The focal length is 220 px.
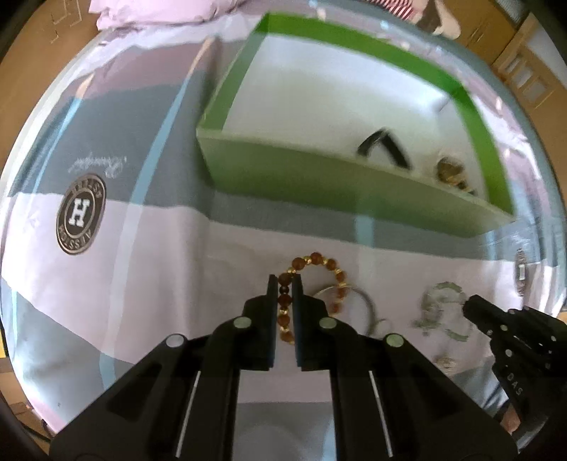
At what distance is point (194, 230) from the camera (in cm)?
13.9

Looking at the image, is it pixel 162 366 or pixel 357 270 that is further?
pixel 357 270

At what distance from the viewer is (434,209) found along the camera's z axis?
13.5cm

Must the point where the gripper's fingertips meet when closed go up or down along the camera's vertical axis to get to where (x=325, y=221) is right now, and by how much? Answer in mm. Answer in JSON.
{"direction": "up", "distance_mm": 38}

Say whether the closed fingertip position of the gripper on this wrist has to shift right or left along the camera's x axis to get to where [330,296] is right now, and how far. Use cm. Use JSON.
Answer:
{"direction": "right", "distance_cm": 3.4}

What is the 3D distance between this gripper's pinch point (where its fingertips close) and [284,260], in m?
0.025

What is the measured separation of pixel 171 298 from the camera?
0.135m

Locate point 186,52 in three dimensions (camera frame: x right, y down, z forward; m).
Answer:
(-0.138, -0.246, 0.214)

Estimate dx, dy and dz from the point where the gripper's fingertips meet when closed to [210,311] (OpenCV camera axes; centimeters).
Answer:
(-5.0, 2.4, 0.5)

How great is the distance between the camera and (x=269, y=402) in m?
0.121

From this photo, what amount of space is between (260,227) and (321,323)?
9.5 cm

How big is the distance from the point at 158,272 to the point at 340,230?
0.465 feet

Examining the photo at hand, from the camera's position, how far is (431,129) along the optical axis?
0.219m

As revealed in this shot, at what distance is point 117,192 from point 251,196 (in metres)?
0.124

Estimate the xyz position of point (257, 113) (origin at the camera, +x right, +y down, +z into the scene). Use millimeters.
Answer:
(-24, -106, 187)

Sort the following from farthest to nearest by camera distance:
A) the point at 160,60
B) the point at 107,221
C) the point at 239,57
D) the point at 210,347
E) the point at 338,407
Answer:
the point at 160,60, the point at 107,221, the point at 239,57, the point at 210,347, the point at 338,407

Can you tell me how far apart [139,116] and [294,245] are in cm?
21.0

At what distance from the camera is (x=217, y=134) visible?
0.097 meters

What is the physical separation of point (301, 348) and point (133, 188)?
17.7 centimetres

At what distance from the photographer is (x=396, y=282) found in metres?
0.159

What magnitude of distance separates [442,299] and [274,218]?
0.176m

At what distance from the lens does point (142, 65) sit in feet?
0.660

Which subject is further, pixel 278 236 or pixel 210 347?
pixel 278 236

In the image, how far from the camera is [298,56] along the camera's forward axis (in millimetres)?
208

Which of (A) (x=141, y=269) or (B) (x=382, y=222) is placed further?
(B) (x=382, y=222)

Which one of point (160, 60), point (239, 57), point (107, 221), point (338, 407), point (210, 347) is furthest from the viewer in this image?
point (160, 60)

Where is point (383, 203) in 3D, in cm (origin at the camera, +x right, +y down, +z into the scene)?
(7.1, -1.6, 14.4)
